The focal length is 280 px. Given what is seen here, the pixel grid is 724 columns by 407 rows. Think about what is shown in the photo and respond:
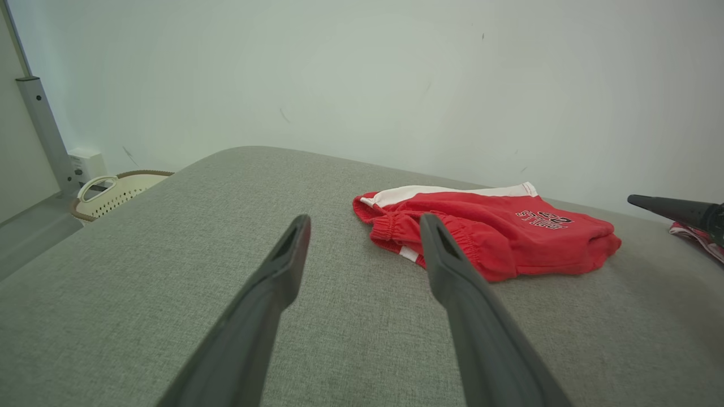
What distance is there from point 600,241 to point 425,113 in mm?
365

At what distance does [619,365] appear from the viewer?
195 mm

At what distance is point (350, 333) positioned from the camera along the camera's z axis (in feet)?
0.635

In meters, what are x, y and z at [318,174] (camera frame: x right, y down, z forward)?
(-0.060, -0.030, 0.385)

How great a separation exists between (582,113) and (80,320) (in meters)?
0.748

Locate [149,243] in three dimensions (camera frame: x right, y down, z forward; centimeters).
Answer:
(-19.0, 4.2, 24.3)

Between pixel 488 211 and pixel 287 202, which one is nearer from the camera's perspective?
pixel 488 211

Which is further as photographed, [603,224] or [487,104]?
[487,104]

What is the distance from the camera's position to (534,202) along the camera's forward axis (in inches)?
14.67

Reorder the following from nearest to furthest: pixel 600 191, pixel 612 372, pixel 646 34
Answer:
pixel 612 372
pixel 646 34
pixel 600 191

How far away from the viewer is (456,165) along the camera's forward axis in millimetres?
596

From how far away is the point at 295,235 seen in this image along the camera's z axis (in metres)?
0.092

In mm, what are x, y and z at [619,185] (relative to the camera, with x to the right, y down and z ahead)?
(551, -24, 571)

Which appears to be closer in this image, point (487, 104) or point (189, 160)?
point (487, 104)

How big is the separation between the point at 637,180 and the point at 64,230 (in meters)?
1.348

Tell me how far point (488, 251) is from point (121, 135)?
2.775 ft

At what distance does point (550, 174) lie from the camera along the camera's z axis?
0.581 m

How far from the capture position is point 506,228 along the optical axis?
24.4 centimetres

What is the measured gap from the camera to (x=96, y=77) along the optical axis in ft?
1.990

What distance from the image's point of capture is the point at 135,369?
0.516 ft

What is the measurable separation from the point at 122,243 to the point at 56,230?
0.700 metres

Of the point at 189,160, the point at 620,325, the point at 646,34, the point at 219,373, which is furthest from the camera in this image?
the point at 189,160

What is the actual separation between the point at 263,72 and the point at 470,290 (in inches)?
23.83
